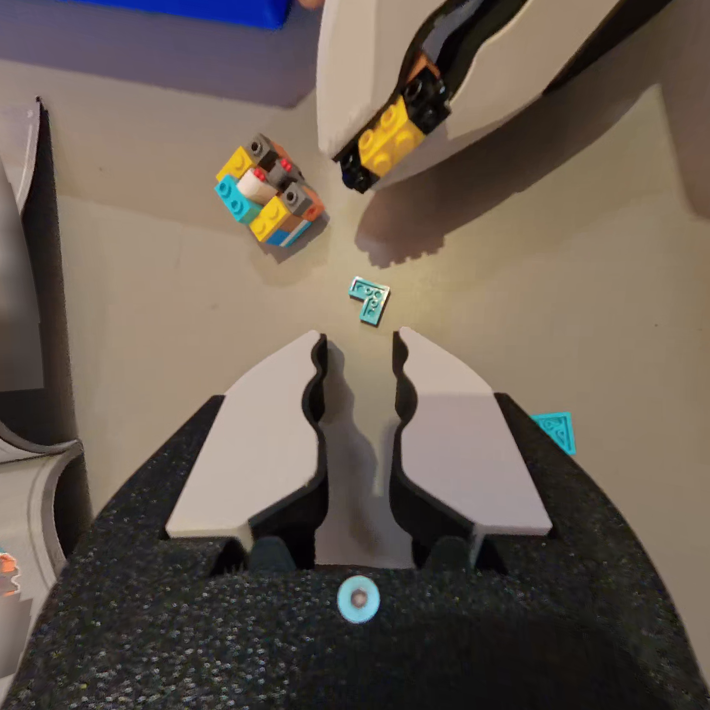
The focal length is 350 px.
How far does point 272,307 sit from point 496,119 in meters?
0.10

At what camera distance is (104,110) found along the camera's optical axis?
0.557 ft

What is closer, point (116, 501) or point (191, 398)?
point (116, 501)

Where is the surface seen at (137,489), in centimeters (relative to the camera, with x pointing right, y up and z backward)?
(-4.3, -2.7, -7.0)

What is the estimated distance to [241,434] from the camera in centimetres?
8.2

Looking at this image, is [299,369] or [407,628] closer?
[407,628]

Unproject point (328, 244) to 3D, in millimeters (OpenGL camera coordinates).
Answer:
(-11, 47, -152)

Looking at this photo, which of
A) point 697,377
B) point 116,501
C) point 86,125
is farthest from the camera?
point 86,125

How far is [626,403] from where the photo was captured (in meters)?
0.13

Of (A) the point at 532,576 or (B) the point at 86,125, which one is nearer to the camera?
(A) the point at 532,576

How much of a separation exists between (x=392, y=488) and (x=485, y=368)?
8.0 centimetres

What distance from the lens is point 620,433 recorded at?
132 mm

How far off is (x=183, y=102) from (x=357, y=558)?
21.7 centimetres

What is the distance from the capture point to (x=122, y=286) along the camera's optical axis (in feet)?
0.55

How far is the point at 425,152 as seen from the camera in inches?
4.00

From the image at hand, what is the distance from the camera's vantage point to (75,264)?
0.561 ft

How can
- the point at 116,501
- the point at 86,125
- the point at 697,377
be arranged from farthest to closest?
the point at 86,125 → the point at 697,377 → the point at 116,501

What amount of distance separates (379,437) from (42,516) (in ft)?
0.47

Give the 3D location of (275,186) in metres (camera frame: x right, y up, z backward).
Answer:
(-0.031, 0.065, -0.136)

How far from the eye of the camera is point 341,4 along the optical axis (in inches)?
3.05

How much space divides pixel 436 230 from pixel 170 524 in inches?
5.26

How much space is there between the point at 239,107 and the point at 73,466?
0.602ft

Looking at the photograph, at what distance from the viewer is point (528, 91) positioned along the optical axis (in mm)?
96
